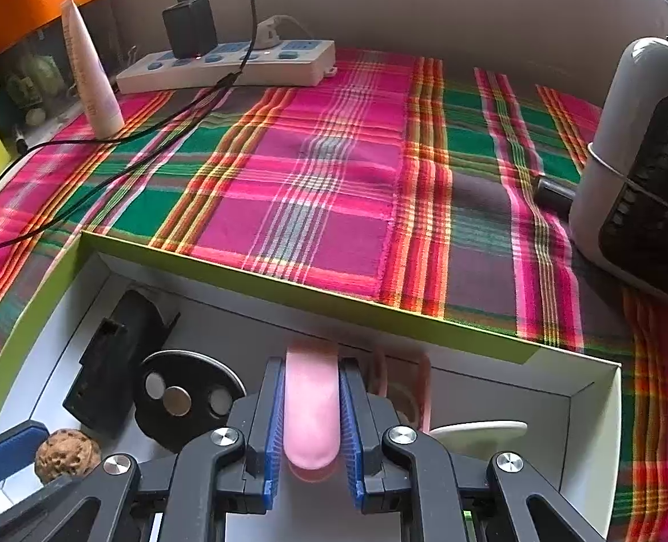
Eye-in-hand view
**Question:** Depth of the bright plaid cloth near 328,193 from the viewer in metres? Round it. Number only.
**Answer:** 0.20

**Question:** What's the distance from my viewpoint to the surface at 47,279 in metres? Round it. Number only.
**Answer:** 0.12

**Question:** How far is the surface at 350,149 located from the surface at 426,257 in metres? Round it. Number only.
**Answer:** 0.10

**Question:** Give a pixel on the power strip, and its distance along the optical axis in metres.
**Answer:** 231,63, 0.29 m

